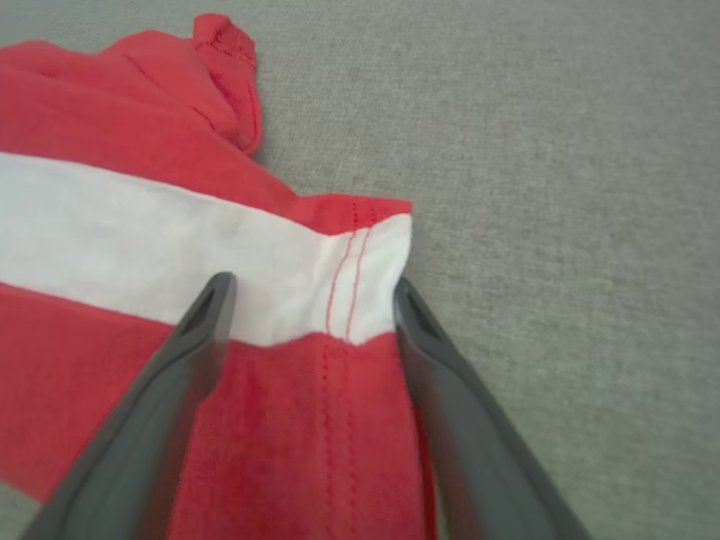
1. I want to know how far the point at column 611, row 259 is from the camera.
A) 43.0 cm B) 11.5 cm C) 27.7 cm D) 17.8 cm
B)
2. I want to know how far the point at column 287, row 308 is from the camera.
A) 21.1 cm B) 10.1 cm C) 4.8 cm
B)
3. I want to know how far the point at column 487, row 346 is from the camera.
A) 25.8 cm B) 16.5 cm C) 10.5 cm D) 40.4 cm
C)
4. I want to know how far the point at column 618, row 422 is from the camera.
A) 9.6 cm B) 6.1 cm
A)
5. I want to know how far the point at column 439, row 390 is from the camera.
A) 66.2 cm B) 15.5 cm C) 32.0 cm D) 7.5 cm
D)
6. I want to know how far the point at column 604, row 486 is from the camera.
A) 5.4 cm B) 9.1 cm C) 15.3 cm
B)
